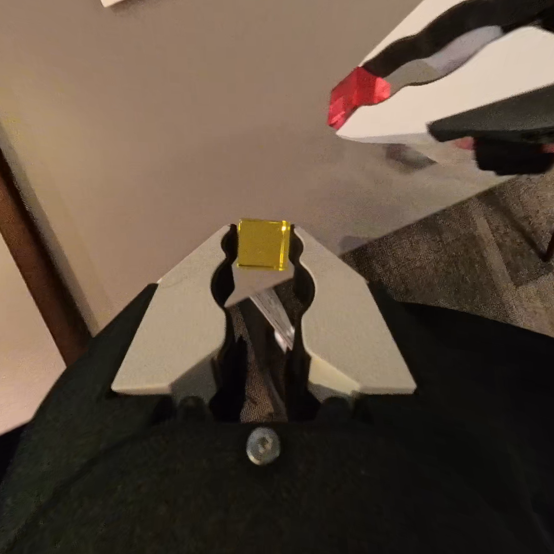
Query: how far away is the grey table at <187, 113> from the surface at <31, 256>
Roughly is fine.
Result: That's roughly 6 inches.
Query: how far away is the red cube at <358, 97> from the brown wooden strip at <1, 199>
Roughly is fine.
Result: That's roughly 9 inches.
Query: how far away is the surface at <449, 298> from the surface at <236, 493>
Roughly is fine.
Result: That's roughly 41 inches.
Query: how far away is the surface at <215, 22> from the surface at <127, 80>
Roughly is fine.
Result: That's roughly 3 inches.
Query: how far away is the surface at <159, 342> from the surface at <539, 191>
Roughly is fine.
Result: That's roughly 50 inches.
Query: Less than 75 inches from the camera: is that where the surface at <539, 191> is?
Result: yes
